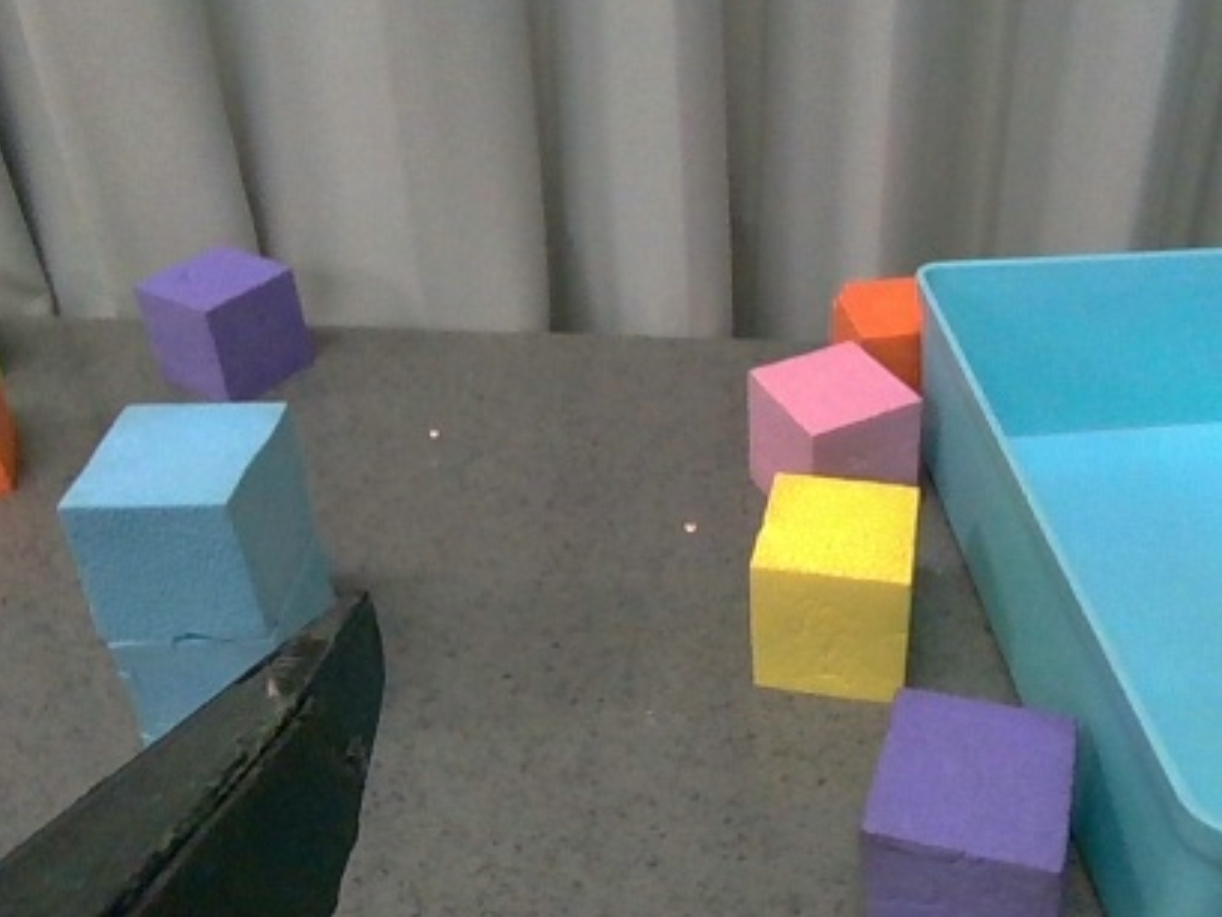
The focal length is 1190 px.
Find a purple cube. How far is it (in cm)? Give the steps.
Position in the image: (969, 834)
Opposite edges: (860, 833), (1069, 851)
Size in the image = √((1069 − 860)² + (851 − 833)²) = 210 px
Physical size ≈ 5.9 cm
Depth = focal length × physical size / size in the image = 1190 × 5.9 / 210 = 33.4 cm
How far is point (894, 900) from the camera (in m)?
0.354
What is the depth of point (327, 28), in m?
0.639
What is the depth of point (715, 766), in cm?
43.7
